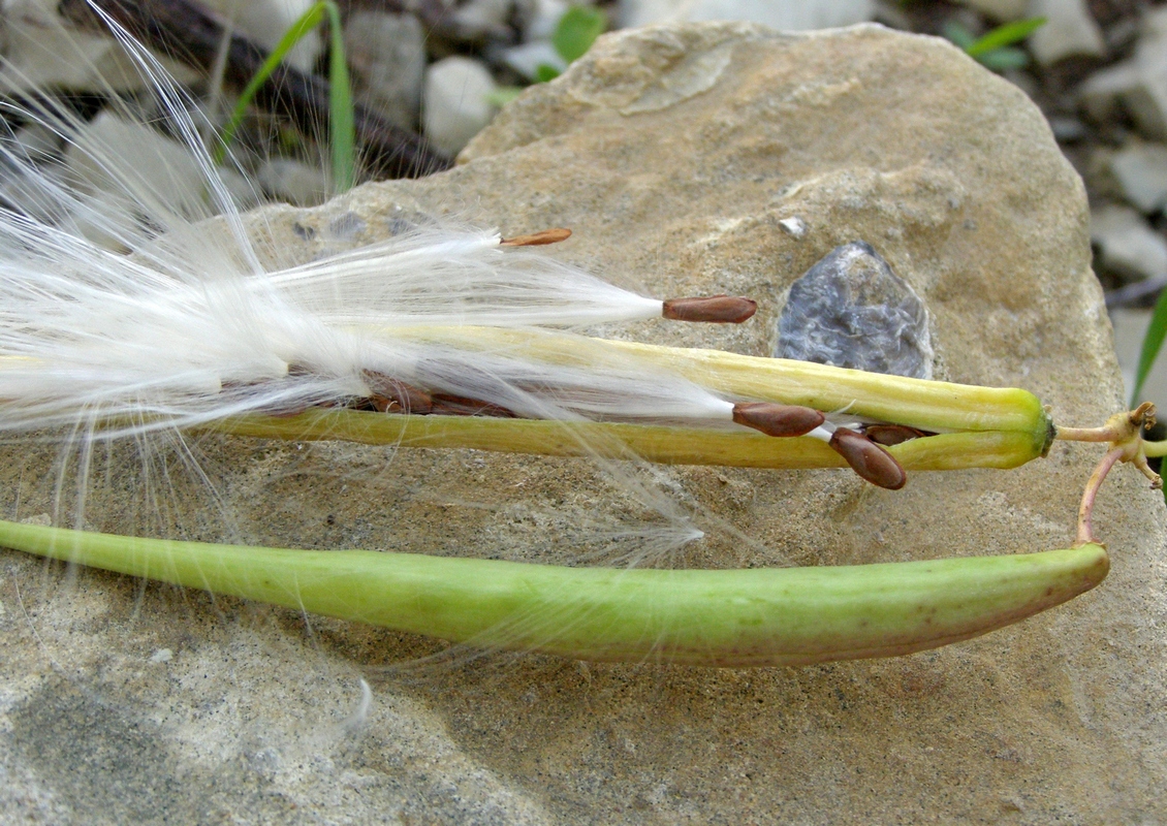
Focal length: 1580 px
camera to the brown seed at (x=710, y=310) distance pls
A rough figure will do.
roughly 111 mm

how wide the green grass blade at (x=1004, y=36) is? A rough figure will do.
roughly 3 mm

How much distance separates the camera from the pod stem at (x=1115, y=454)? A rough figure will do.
roughly 114 mm

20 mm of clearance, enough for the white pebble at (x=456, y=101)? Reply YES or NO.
YES

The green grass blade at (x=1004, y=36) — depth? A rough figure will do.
roughly 203 mm

